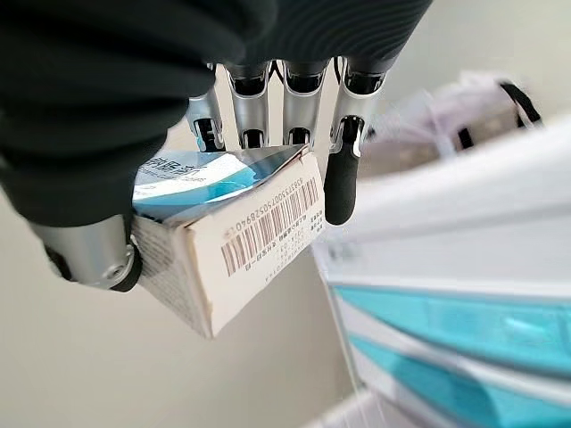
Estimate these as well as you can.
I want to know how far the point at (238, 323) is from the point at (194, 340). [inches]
The point at (194, 340) lies at a distance from the point at (238, 323) of about 4.1 in.
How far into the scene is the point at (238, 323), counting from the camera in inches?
The camera is separated from the point at (238, 323) by 25.5 in.
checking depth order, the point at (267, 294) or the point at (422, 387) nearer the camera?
Measured from the camera, the closer of the point at (267, 294) and the point at (422, 387) is the point at (422, 387).
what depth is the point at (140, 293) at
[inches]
From where the picture was taken, the point at (140, 293) is about 23.1 in away.
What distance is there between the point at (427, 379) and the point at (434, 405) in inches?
The distance separating the point at (427, 379) and the point at (434, 405) is roughly 1.3 in.
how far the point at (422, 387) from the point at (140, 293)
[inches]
From the point at (422, 387) to the point at (140, 293) it is 21.5 in.
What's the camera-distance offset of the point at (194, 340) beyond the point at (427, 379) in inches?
The additional distance from the camera to the point at (194, 340), beyond the point at (427, 379), is 8.9 in.
